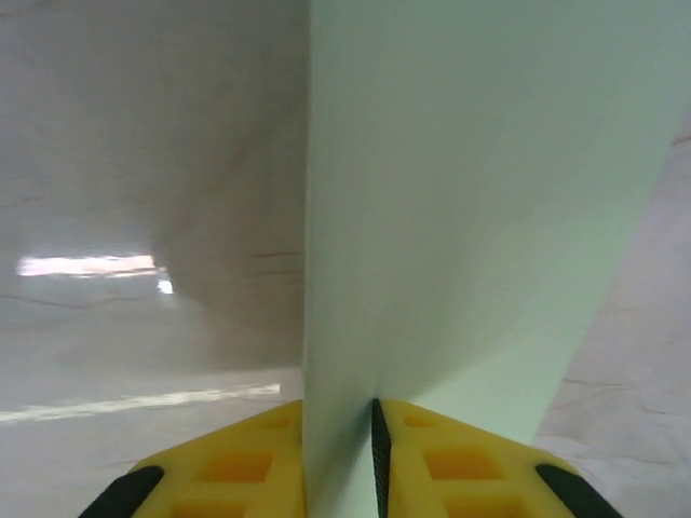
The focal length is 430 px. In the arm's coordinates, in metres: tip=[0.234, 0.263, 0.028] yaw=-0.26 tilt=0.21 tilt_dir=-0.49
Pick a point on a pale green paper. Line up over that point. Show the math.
Pale green paper: at (464, 216)
Going straight down, the gripper lands at: (347, 420)
Error right in the image ≈ 0.030 m
Error up in the image ≈ 0.038 m
Image right, in the arm's axes = (cos(yaw), sin(yaw)) = (cos(-0.26), sin(-0.26)) = (0.966, -0.257)
Image up, in the arm's axes = (-sin(yaw), cos(yaw)) = (0.257, 0.966)
Move = error right · image right + error up · image up = 0.030 · (0.966, -0.257) + 0.038 · (0.257, 0.966) = (0.039, 0.029) m
New position = tip + move = (0.234, 0.263) + (0.039, 0.029) = (0.273, 0.292) m
Length of the move = √(0.039² + 0.029²) = 0.049 m
Lined up to begin with (within 0.02 m)? 0.049 ≥ 0.02, so no
